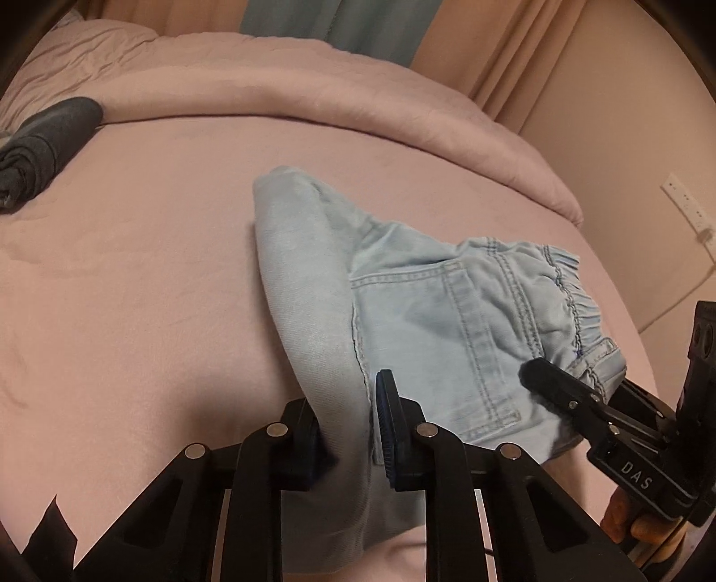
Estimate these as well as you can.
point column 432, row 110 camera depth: 35.2 centimetres
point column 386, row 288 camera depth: 16.5 centimetres
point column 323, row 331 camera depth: 11.5 centimetres
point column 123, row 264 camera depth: 12.8 centimetres
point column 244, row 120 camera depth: 28.5 centimetres
